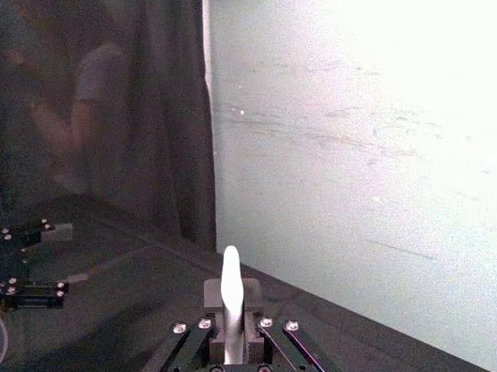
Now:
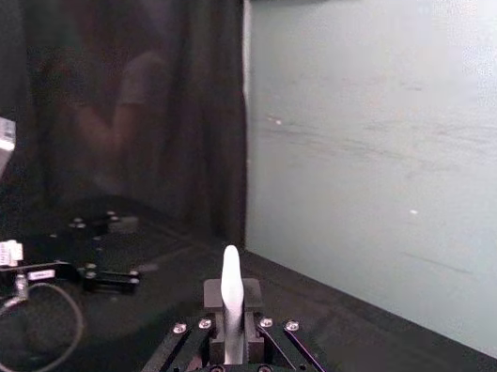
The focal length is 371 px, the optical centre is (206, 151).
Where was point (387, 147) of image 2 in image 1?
[348, 134]
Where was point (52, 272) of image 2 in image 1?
out of view
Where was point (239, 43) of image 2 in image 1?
[198, 32]
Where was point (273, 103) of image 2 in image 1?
[236, 93]
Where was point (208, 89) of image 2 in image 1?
[168, 81]
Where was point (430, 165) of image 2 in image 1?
[390, 151]
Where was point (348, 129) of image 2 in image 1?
[309, 117]
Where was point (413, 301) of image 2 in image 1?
[379, 288]
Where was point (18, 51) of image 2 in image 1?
out of view
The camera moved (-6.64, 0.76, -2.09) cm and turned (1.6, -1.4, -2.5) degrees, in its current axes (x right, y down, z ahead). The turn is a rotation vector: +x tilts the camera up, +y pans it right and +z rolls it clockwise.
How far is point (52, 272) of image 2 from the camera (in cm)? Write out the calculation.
In image 1: out of view, so can't triangulate
Depth ≈ 36.3 cm
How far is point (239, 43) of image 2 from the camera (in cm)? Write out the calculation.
In image 1: (198, 32)
Lens distortion: small
With the camera's turn undone = (198, 32) rotated by (-1.6, 1.4, 2.5) degrees = (212, 43)
Disparity in x = 212 - 239 = -27 px
Pixels from centre = 212 - 206 = 6 px
Depth = (focal length · move right - pixels from centre · move ahead) / disparity = (371 · (-6.64) - 6 · (-2.09)) / (-27) = (-2463.44 - (-12.54)) / (-27) = -2450.9 / (-27) = 90.8 cm
